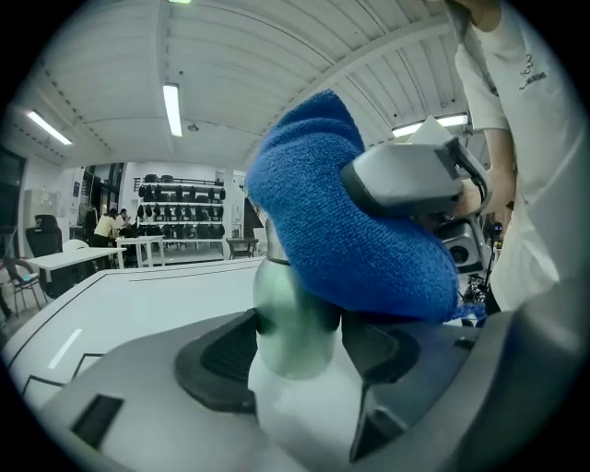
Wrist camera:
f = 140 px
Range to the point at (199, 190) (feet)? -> 8.7
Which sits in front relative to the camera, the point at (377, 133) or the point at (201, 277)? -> point at (201, 277)
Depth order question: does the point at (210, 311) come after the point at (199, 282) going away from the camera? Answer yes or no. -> No
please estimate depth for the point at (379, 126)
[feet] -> 6.3
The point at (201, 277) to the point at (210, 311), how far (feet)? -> 0.5
